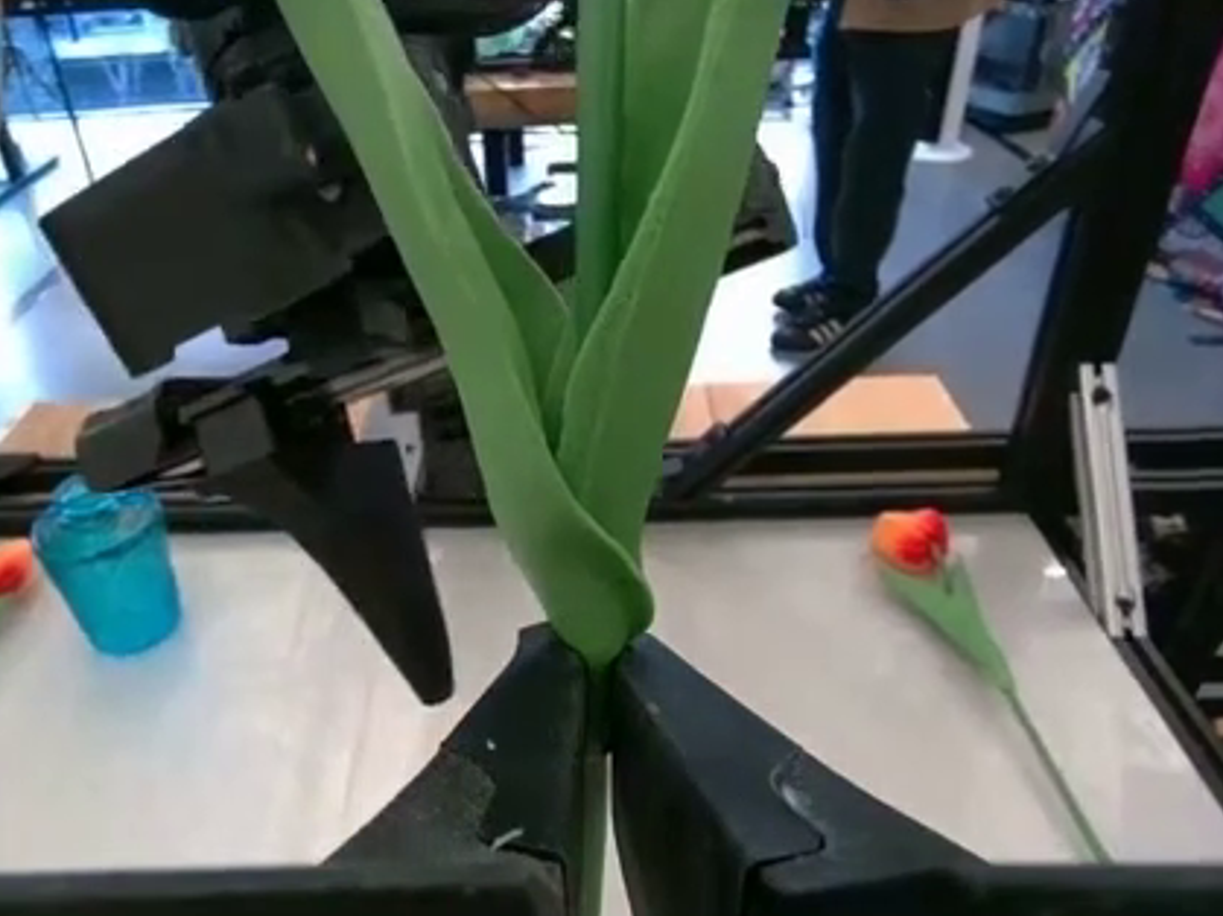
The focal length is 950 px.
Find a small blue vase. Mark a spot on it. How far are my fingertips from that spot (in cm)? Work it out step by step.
Where the fingertips would meet: at (596, 679), depth ~ 11.0 cm
Small blue vase: at (109, 564), depth ~ 50.8 cm
Ahead = object depth - fingertip depth = 50.8 - 11.0 = 39.8 cm
Right of the fingertips ~ -22.6 cm
Down from the fingertips ~ 0.8 cm
Total distance = sqrt(ahead**2 + right**2 + down**2) = sqrt(39.8**2 + (-22.6)**2 + 0.8**2) = 45.8 cm
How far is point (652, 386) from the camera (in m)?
0.10
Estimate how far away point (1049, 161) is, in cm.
47.7
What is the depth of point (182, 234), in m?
0.15
